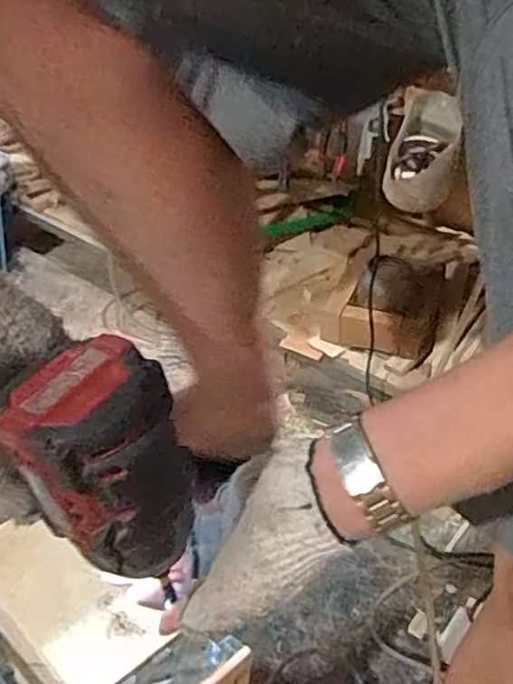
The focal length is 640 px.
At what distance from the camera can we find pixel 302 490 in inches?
12.00

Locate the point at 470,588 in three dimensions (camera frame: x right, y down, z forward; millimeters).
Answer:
(352, 407, 1004)

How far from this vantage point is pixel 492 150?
337 mm

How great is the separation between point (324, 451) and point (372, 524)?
4.3 centimetres

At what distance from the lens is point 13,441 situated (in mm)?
240

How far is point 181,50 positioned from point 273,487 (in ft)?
0.672

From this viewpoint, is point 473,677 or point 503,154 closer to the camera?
point 503,154

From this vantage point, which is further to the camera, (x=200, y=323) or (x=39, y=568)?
(x=39, y=568)

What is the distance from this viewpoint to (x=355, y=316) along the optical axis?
126.8 cm

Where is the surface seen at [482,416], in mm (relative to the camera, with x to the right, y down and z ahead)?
(102, 34, 278)

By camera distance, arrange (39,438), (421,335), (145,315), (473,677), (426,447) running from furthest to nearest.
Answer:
(145,315) → (421,335) → (473,677) → (426,447) → (39,438)

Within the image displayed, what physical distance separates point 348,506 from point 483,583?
0.848m

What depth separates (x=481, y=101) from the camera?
1.082 ft

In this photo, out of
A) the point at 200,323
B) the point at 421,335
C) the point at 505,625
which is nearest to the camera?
the point at 200,323

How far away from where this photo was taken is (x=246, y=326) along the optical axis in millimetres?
451

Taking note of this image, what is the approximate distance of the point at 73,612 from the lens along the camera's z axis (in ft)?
1.747

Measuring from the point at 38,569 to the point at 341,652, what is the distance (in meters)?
0.547

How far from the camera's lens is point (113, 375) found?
261 mm

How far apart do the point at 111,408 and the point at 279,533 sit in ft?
0.366

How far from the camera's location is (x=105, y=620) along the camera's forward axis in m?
0.531

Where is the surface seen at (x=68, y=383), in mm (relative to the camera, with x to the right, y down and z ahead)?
(-73, 17, 259)

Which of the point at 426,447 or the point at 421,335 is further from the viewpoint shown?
the point at 421,335

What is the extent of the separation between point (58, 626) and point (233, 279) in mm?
325
